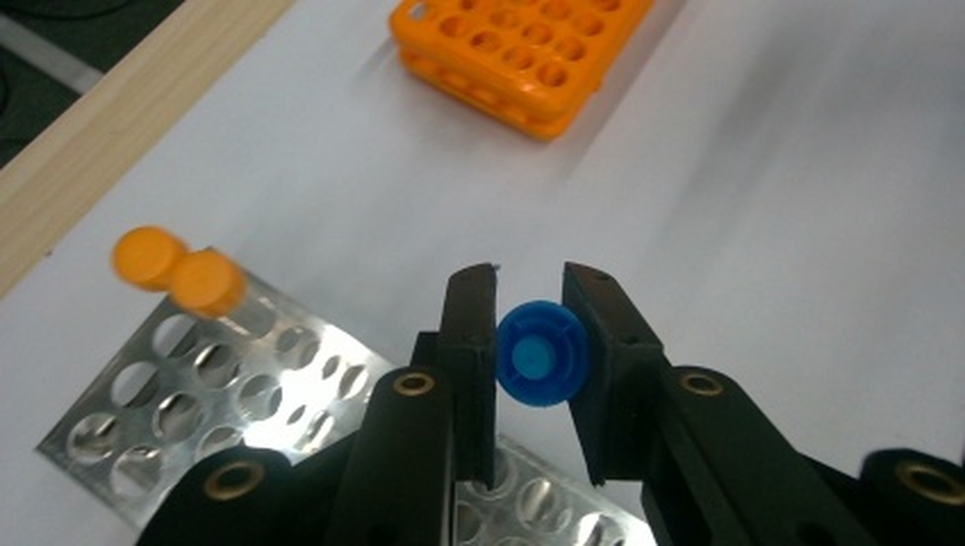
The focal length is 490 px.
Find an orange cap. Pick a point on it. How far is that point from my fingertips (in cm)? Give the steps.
Where the fingertips would meet: pixel (527, 301), depth: about 11.2 cm
Orange cap: pixel (149, 249), depth: about 16.2 cm
Forward = object depth - fingertip depth = 16.2 - 11.2 = 5.0 cm
Right of the fingertips: about -12.0 cm
Down from the fingertips: about -1.4 cm
Total distance = sqrt(forward^2 + right^2 + down^2) = sqrt(5.0^2 + (-12.0)^2 + (-1.4)^2) = 13.1 cm
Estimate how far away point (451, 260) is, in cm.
29.4
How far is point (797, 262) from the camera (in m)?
0.294
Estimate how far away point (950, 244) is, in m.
0.298
